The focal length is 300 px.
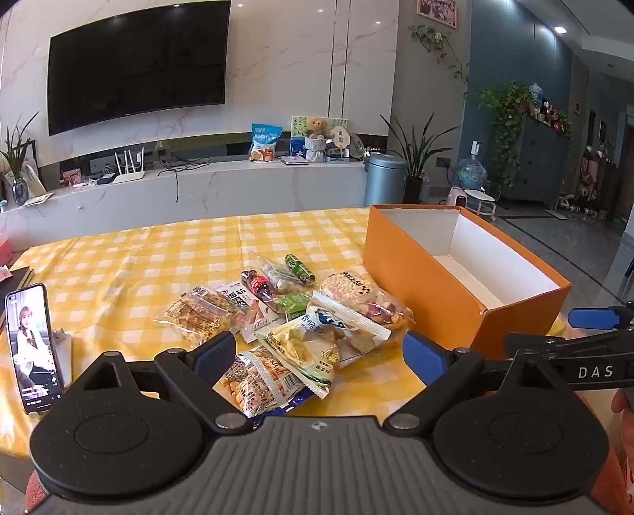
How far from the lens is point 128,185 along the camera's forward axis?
1.330m

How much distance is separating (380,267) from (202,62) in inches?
62.00

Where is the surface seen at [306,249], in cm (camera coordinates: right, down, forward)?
(-2.5, -2.9, 56.9)

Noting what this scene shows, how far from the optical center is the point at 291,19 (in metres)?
1.346

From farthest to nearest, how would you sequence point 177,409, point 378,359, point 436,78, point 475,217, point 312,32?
point 436,78 → point 312,32 → point 475,217 → point 378,359 → point 177,409

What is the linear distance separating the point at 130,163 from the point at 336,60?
1439 millimetres

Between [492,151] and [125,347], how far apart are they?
2899mm

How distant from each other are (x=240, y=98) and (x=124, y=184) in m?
0.843

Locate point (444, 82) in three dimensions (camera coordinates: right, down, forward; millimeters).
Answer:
(991, -1440, 1859)

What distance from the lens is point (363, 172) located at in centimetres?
178.1

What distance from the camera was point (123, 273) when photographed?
0.448m

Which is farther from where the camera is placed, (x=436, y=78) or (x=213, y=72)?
(x=436, y=78)

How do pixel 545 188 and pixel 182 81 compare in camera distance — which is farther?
pixel 545 188

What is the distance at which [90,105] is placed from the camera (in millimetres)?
1128

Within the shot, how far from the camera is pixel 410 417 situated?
2.41 inches

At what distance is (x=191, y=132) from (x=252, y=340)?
1.646 meters

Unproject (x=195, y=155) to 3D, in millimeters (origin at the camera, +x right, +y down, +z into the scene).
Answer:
(-763, -680, 1631)

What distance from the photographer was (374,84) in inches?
68.36

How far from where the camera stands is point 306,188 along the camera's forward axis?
1718mm

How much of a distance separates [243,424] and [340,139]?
1939 mm

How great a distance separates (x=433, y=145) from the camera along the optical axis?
2.095m

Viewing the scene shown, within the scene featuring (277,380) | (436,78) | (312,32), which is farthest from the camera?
(436,78)

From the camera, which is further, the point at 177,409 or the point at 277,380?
the point at 277,380
